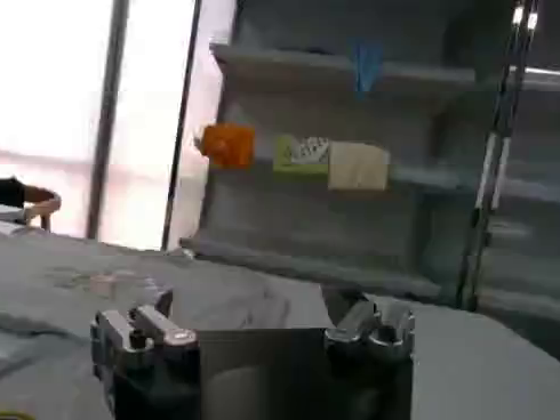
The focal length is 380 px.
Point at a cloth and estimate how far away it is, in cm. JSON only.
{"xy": [359, 161], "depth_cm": 125.6}
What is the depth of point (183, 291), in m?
0.612
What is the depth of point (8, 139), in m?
2.191
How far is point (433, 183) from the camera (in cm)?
124.8
